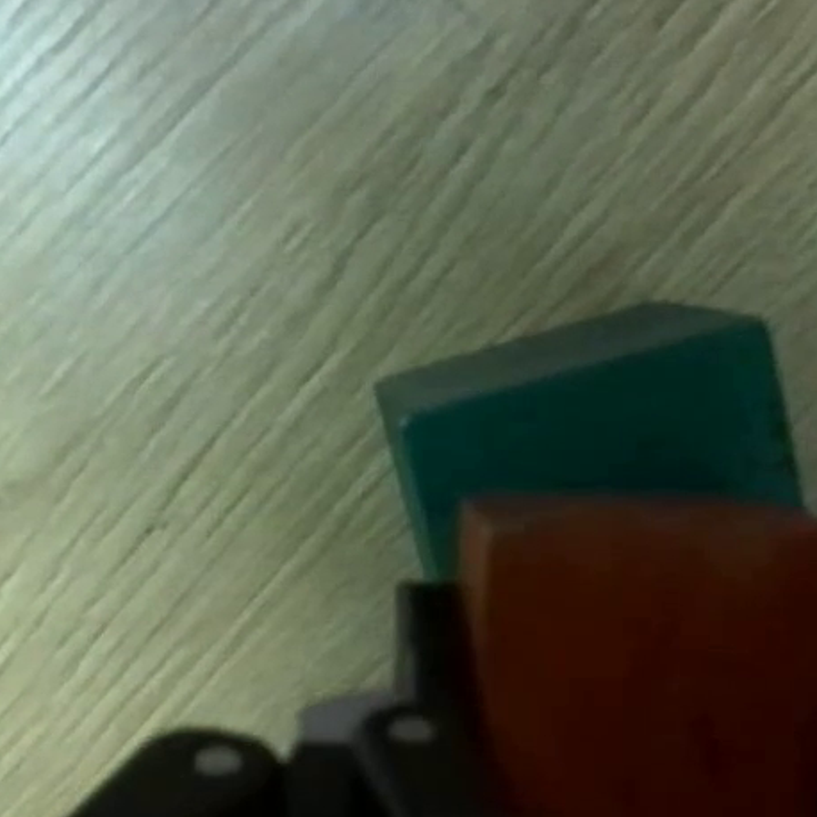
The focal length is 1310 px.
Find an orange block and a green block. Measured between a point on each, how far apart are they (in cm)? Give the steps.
Orange block: pixel (659, 609), depth ≈ 14.0 cm
Green block: pixel (627, 404), depth ≈ 16.8 cm
Difference in the image plane ≈ 2.5 cm
Depth difference = 16.8 - 14.0 = 2.8 cm
Straight-line distance = sqrt(difference in the image plane^2 + depth difference^2) = sqrt(2.5^2 + 2.8^2) = 3.8 cm
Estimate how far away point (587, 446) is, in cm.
16.9
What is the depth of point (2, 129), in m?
0.21
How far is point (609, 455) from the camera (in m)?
0.17
